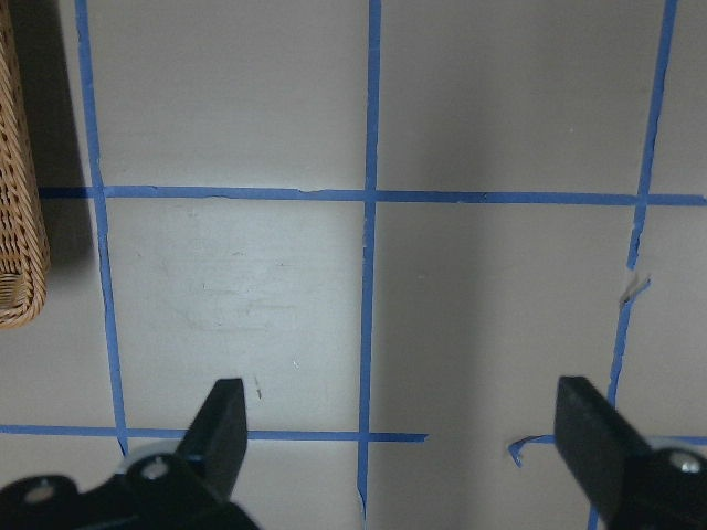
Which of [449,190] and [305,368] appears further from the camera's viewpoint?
[305,368]

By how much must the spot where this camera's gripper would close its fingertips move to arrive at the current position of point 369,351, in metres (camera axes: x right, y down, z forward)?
(-0.005, 0.044, 0.326)

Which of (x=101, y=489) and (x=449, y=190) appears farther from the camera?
(x=449, y=190)

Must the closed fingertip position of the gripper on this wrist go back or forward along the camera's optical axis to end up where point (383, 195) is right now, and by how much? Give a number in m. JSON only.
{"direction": "forward", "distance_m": 0.291}

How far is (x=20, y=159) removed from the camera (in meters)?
0.382

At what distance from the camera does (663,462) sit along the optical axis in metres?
0.099

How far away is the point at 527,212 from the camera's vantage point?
453 millimetres

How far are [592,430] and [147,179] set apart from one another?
0.420 metres

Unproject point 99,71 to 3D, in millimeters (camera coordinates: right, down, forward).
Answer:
(-216, -158, 425)

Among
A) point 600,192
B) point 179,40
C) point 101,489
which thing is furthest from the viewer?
point 600,192

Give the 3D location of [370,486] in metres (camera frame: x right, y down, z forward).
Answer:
(0.008, 0.225, 0.520)

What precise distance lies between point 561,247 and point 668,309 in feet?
0.392

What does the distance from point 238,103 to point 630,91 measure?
327mm

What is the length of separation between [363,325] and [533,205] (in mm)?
184

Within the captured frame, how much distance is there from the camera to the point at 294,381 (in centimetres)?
49.2

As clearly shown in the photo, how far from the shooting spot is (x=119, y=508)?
91 millimetres

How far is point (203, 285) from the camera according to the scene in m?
0.469

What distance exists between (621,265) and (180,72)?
1.366 ft

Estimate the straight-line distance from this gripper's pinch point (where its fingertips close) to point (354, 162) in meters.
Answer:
0.310

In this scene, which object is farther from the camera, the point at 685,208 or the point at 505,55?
the point at 685,208

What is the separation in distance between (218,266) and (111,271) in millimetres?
97

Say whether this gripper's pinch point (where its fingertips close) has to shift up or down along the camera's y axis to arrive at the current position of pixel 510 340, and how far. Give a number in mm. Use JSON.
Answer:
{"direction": "down", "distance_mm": 34}

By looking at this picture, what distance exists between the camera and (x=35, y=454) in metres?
0.511

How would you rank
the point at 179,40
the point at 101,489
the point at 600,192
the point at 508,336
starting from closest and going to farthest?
1. the point at 101,489
2. the point at 179,40
3. the point at 600,192
4. the point at 508,336

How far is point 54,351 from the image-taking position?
1.590 feet

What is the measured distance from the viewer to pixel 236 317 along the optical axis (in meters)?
0.477

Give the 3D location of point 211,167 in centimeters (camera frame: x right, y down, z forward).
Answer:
(-13.0, -8.2, 44.4)
